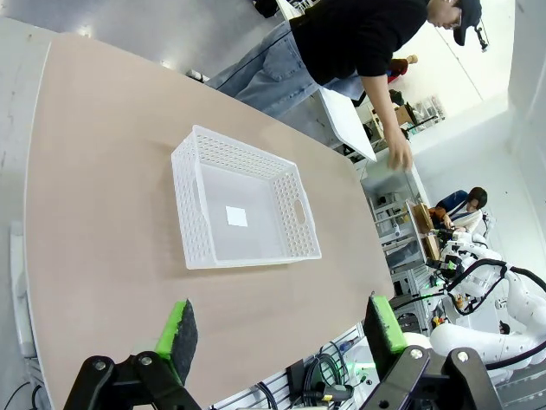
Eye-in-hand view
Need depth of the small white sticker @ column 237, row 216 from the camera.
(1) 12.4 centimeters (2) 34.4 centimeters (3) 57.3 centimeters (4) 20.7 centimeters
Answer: 3
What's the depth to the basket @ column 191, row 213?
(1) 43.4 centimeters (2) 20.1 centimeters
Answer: 1
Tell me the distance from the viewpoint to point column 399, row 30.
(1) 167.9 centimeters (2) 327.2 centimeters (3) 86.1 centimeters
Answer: 3
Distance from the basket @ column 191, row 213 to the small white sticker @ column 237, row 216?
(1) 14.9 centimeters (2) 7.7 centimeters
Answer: 1
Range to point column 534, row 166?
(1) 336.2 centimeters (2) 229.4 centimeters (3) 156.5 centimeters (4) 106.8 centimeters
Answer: 1
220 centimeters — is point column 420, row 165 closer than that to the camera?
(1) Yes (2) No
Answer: 2
